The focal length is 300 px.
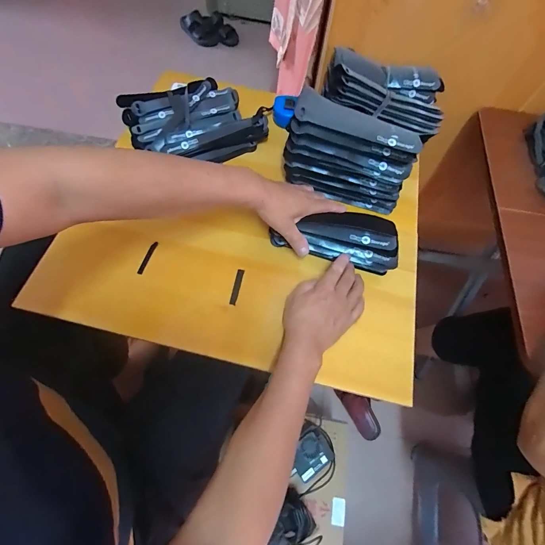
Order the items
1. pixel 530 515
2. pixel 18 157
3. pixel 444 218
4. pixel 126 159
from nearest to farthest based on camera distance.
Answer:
1. pixel 18 157
2. pixel 126 159
3. pixel 530 515
4. pixel 444 218

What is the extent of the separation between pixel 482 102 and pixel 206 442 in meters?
0.863

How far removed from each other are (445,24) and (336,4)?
0.204 m

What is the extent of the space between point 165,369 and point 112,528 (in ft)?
0.646

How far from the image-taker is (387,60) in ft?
2.030

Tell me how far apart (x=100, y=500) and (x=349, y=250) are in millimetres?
443

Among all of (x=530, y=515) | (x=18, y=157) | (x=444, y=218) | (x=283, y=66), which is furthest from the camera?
(x=444, y=218)

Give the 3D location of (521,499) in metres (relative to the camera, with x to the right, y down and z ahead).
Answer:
(0.358, 0.327, 0.430)

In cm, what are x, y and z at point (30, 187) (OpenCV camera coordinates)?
(-20.7, -7.3, 25.6)

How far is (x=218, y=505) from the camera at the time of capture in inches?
11.34

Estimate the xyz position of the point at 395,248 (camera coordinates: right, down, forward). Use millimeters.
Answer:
(183, -35, 445)

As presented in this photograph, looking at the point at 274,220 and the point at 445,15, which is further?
the point at 445,15

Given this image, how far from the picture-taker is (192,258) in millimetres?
494

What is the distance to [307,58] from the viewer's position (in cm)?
72.1

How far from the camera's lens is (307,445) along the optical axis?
0.575 m

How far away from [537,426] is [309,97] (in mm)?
528

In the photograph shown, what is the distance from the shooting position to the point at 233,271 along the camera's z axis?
48.9 centimetres

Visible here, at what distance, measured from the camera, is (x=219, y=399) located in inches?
18.37

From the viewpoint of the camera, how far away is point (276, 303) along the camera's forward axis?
1.534 feet

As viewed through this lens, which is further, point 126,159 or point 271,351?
point 271,351

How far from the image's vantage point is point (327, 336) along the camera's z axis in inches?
16.62

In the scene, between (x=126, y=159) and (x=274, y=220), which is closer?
(x=126, y=159)

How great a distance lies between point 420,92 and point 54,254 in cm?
71.4
